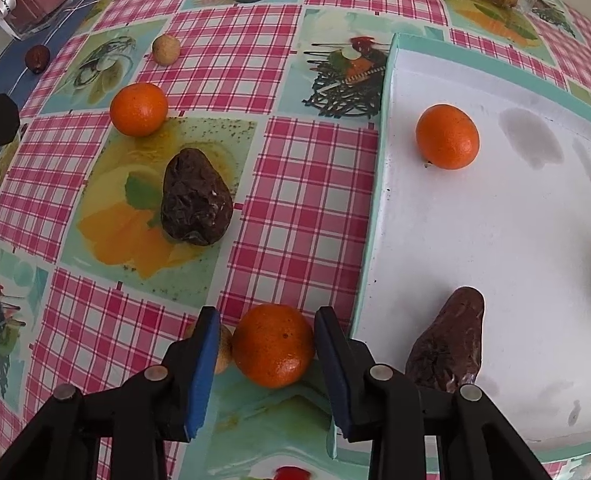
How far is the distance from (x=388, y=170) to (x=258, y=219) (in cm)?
7.6

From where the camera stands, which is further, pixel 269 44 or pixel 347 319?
pixel 269 44

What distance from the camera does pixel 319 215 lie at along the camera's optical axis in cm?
16.0

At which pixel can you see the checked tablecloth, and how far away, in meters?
[216,42], 0.203 meters

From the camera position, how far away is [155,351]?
0.144 metres

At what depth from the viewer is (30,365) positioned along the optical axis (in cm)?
14.0

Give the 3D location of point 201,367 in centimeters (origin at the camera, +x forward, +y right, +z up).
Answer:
(7.6, -2.5, -3.5)

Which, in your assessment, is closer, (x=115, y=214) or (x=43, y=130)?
(x=115, y=214)

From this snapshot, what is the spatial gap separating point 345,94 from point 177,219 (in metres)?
0.129

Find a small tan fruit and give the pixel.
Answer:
[223, 351]

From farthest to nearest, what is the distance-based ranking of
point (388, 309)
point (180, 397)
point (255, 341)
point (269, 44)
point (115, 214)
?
1. point (269, 44)
2. point (115, 214)
3. point (388, 309)
4. point (255, 341)
5. point (180, 397)

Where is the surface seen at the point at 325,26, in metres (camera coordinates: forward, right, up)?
(0.197, 0.027, 0.165)

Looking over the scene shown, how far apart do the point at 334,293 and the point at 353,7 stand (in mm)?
227

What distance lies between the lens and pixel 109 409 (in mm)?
58

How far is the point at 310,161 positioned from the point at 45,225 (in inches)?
7.60

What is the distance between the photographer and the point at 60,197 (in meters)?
0.177

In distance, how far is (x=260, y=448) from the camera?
5.00 inches

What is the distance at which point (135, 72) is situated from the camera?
0.671 ft

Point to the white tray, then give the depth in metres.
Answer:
[517,213], 0.148 metres

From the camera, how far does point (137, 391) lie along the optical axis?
0.060m
